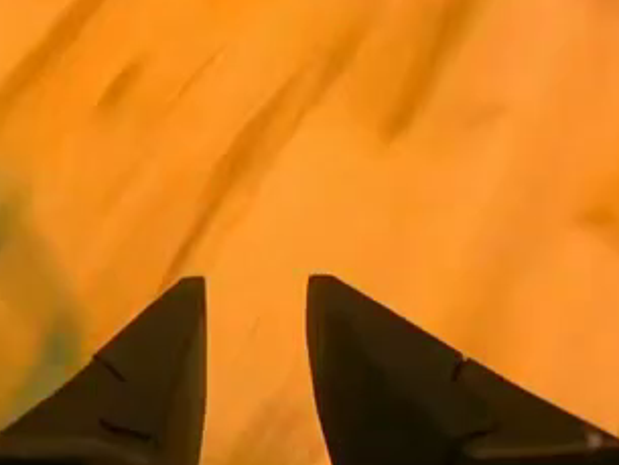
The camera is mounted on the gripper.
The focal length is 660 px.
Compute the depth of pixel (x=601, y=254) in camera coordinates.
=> 32.1 centimetres.
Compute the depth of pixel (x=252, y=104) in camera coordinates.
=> 30.9 centimetres.
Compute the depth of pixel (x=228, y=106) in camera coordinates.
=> 30.6 centimetres.
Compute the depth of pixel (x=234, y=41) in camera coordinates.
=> 31.8 centimetres.
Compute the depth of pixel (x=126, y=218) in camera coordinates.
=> 27.7 centimetres.
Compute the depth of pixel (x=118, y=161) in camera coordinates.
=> 28.4 centimetres.
